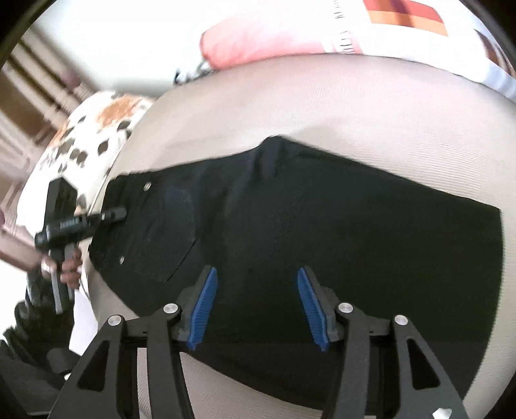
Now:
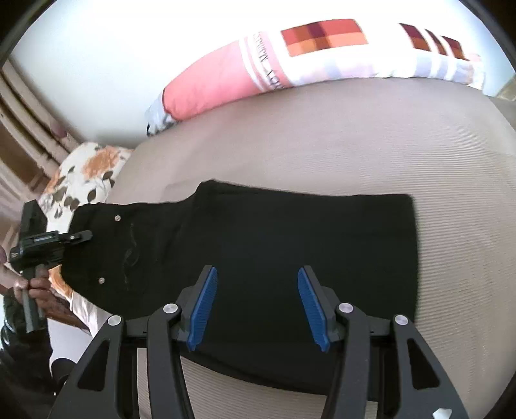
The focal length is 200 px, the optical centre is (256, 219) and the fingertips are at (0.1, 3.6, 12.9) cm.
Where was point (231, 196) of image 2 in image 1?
[312, 160]
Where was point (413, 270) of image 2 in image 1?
[497, 285]
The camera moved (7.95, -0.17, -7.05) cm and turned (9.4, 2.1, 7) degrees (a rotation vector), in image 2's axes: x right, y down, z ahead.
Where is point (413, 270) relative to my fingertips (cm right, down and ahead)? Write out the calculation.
Match in image 1: (497, 285)
Lens distortion: too large to triangulate
Depth ≈ 13.8 cm
Right of the camera ≈ 14.6 cm
Down from the camera ≈ 4.8 cm
Offset = (right, down, depth) − fingertips = (14.6, 4.8, 13.8) − (0.1, 3.6, 12.9) = (14.5, 1.2, 0.9) cm
Between the fingers? no
